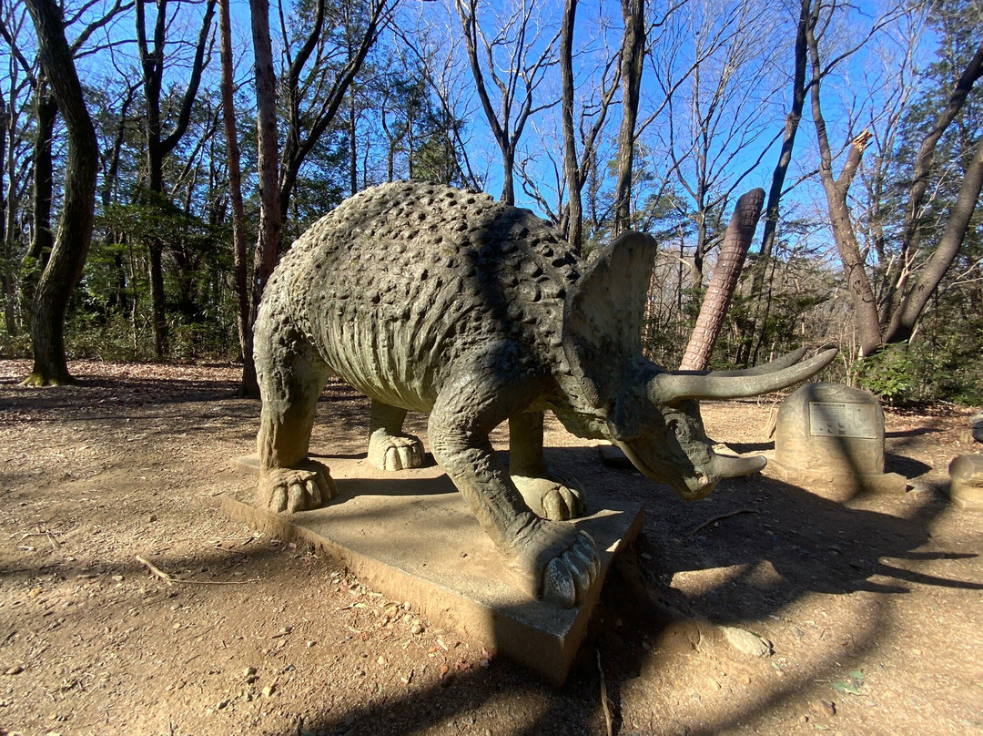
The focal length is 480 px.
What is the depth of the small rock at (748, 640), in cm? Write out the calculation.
Opposite edges: (720, 628), (771, 649)
True size ≈ 24.0 cm
Size in the image = √((771 − 720)² + (649 − 628)²) = 55 px
Depth = focal length × true size / size in the image = 480 × 24.0 / 55 = 209.5 cm
